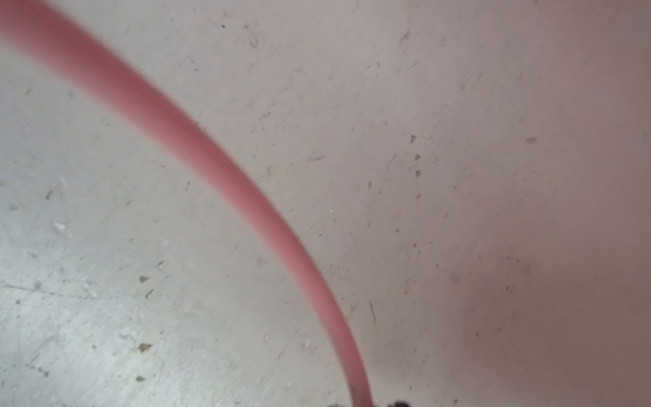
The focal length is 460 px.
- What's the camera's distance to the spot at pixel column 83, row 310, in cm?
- 15.8 centimeters.
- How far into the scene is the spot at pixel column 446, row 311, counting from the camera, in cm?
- 16.1 centimeters.
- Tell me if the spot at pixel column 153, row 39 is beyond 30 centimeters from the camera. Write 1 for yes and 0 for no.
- 0
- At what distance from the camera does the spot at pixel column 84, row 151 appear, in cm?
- 15.5 centimeters.
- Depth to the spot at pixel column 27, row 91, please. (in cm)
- 15.3 centimeters.
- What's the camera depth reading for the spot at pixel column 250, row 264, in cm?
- 15.8 centimeters.
